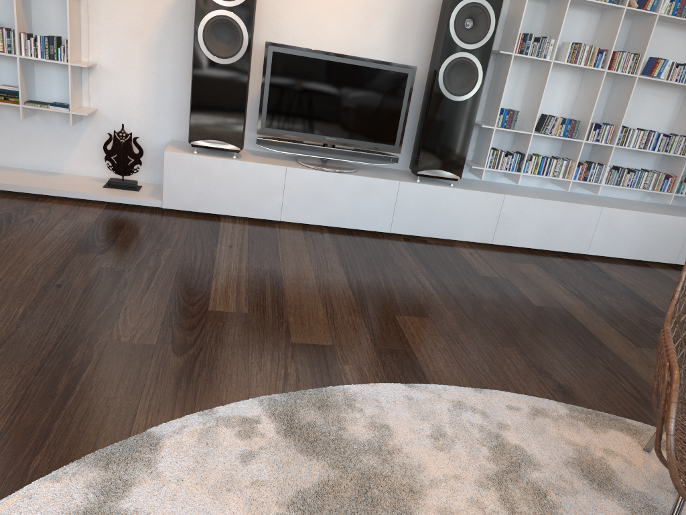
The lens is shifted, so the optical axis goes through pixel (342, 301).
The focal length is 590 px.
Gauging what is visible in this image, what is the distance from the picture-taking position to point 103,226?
2861 mm

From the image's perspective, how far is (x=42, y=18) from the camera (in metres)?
3.06

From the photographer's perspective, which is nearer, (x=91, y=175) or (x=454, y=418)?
(x=454, y=418)

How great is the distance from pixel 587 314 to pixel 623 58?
1612mm

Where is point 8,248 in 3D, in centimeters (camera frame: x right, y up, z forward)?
(-138, 22, 245)

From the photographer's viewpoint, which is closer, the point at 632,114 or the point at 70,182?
the point at 70,182

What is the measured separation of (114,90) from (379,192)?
1562 millimetres

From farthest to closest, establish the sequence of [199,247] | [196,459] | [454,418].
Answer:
[199,247], [454,418], [196,459]

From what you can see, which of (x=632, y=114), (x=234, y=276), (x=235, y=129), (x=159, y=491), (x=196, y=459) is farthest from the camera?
(x=632, y=114)

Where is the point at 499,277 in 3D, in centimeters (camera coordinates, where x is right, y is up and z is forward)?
(82, 13, 309)

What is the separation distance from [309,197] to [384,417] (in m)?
1.84

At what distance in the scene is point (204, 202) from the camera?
3.23m

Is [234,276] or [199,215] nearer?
[234,276]

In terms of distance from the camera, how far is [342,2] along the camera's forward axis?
10.6 ft

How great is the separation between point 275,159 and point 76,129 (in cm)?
112

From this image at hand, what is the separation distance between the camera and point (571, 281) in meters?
3.22

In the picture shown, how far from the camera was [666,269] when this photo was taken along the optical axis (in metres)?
3.76

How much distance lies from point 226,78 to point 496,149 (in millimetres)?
1601

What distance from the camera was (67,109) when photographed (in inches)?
121

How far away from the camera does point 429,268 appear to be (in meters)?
3.06

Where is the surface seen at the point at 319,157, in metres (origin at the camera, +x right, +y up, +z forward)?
(-0.14, 0.86, 3.52)

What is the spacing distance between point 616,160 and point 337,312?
8.27 ft

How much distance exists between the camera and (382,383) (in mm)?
1916
